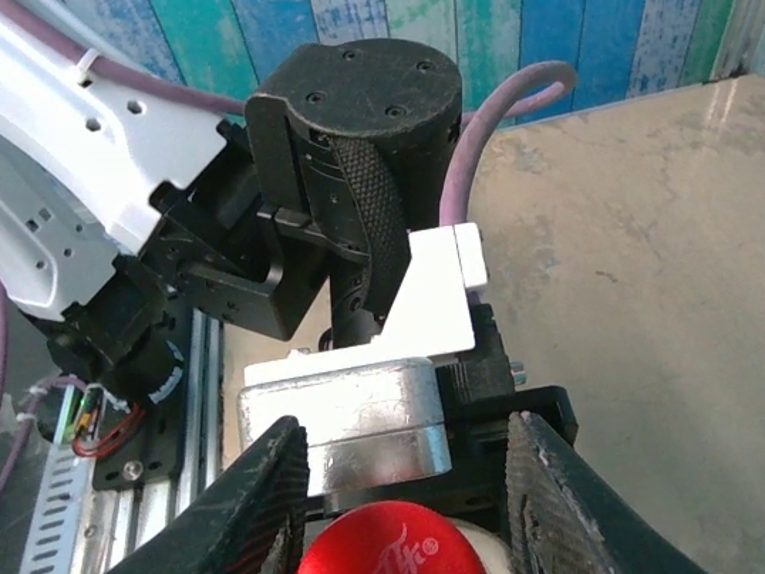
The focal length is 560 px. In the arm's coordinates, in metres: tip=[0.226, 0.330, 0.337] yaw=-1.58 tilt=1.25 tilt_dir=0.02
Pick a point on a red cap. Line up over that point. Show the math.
Red cap: at (394, 559)
Where the gripper would land: (416, 474)
Offset right in the image ≈ -0.001 m
Offset up in the image ≈ -0.020 m
Image right, in the arm's axes = (cos(yaw), sin(yaw)) = (cos(-1.58), sin(-1.58)) = (-0.009, -1.000)
Image up, in the arm's axes = (-sin(yaw), cos(yaw)) = (1.000, -0.009)
Move = offset right × image right + offset up × image up = -0.001 × (-0.009, -1.000) + (-0.020) × (1.000, -0.009) = (-0.020, 0.001) m
Goal = tip + move = (0.226, 0.330) + (-0.020, 0.001) = (0.206, 0.331) m
Distance to move = √((-0.020)² + 0.001²) = 0.02002 m
Already lined up (within 0.02 m)? 0.02002 ≥ 0.02, so no
